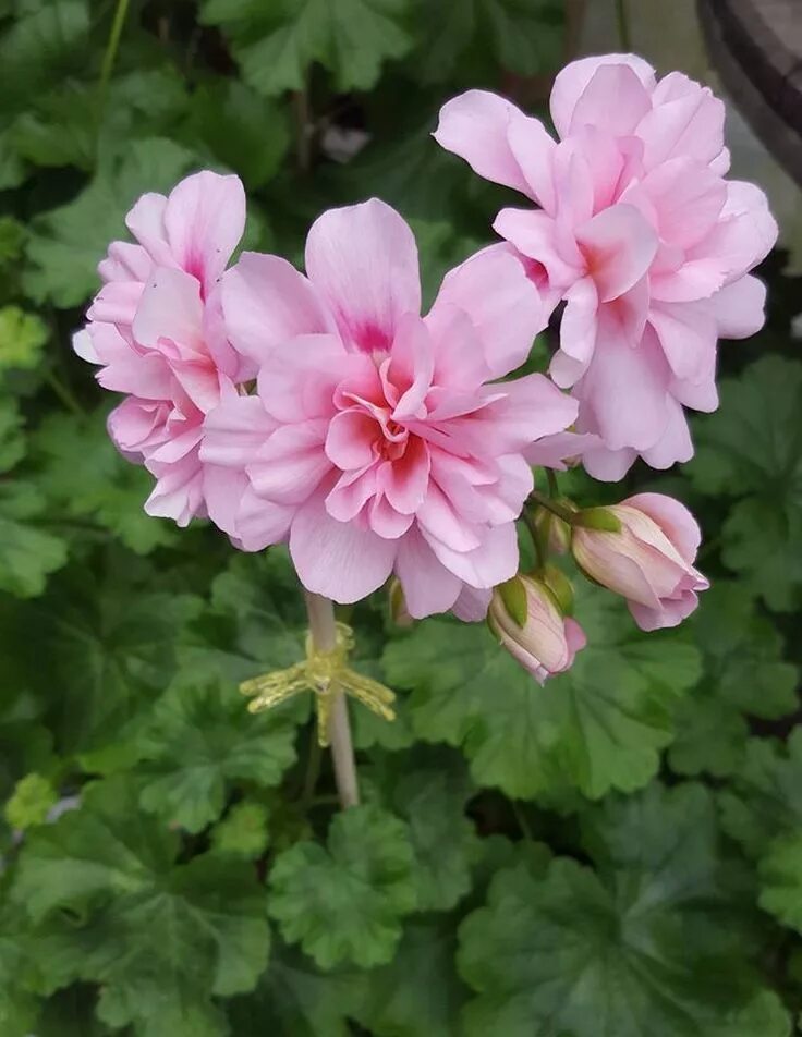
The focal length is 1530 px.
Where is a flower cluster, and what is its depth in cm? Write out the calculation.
Location: (446, 377)
Edges: (124, 453), (773, 241)
Apparent size = sqrt((773 - 124)^2 + (453 - 241)^2) = 683 px
Real size ≈ 9.5 cm
Depth = focal length * real size / apparent size = 1530 * 9.5 / 683 = 21.3 cm
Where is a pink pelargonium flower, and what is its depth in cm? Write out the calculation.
Location: (628, 241)
Edges: (575, 61), (683, 460)
Apparent size = sqrt((683 - 575)^2 + (460 - 61)^2) = 413 px
Real size ≈ 5.8 cm
Depth = focal length * real size / apparent size = 1530 * 5.8 / 413 = 21.5 cm
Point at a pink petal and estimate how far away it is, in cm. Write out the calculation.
Location: (365, 271)
Edges: (351, 206), (381, 351)
Apparent size = sqrt((381 - 351)^2 + (351 - 206)^2) = 148 px
Real size ≈ 2.0 cm
Depth = focal length * real size / apparent size = 1530 * 2.0 / 148 = 20.7 cm
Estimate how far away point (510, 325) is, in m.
0.204
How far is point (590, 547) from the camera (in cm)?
24.2
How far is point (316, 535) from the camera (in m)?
0.214
